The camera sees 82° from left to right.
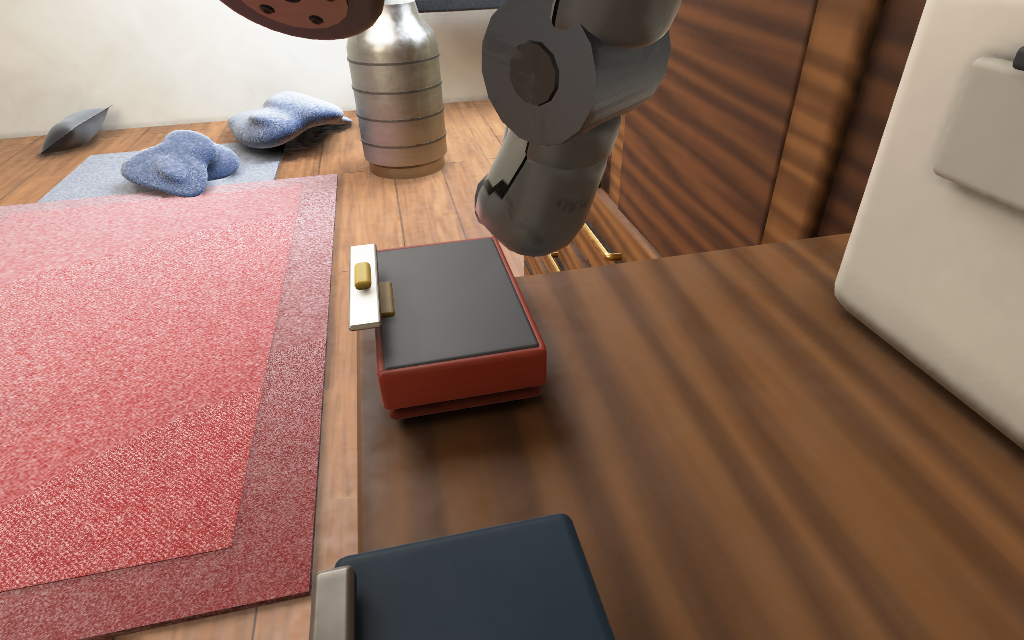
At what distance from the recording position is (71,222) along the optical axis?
289.2cm

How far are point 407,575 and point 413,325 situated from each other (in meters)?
0.169

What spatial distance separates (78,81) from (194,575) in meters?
4.229

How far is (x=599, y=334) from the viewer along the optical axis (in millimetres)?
412

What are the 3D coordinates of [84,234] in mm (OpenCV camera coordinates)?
(-1997, -399, 2774)

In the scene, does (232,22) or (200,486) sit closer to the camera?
(200,486)

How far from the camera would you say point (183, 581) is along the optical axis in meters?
1.293

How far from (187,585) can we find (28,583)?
0.351m

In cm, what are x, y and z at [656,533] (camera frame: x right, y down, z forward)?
(6.8, 10.0, 27.9)

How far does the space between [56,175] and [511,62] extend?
4460mm

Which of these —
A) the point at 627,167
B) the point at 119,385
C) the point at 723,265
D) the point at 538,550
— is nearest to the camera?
the point at 538,550

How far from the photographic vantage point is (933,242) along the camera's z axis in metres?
0.336

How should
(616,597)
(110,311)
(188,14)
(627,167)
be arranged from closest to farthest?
(616,597) < (627,167) < (110,311) < (188,14)

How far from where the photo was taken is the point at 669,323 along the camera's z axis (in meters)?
0.421

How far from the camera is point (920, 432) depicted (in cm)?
32.8

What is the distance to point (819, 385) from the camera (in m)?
0.363

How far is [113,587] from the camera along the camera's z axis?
1.285 metres

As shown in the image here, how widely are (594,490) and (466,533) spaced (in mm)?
99

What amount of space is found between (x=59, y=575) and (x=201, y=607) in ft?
1.165

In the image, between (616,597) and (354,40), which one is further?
(354,40)

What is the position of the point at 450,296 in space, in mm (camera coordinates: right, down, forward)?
(-39, -15, 376)

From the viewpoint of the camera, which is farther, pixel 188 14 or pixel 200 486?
pixel 188 14

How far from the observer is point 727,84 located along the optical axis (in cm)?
78.6
